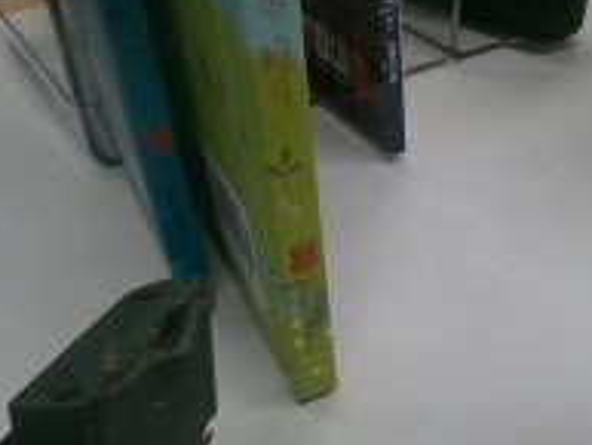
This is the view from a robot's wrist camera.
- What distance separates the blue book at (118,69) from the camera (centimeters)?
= 13.4
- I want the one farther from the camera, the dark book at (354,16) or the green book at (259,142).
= dark book
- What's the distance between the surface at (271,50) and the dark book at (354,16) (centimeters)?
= 11.4
